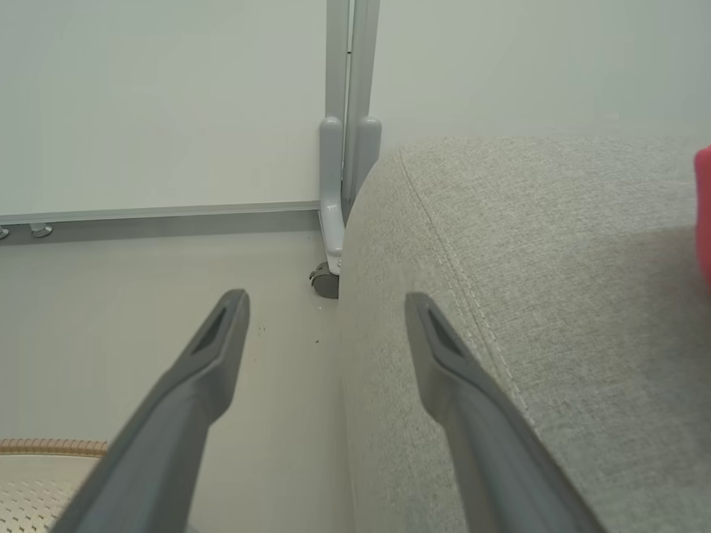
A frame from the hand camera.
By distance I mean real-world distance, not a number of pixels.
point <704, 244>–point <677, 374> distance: 1.8 in
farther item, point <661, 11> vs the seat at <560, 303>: Point <661, 11>
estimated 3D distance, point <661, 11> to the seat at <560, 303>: 29.2 in
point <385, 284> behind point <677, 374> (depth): 4.5 in
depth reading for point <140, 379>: 19.8 in
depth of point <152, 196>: 26.8 in
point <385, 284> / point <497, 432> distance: 7.5 in
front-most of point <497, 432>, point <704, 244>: Point <497, 432>
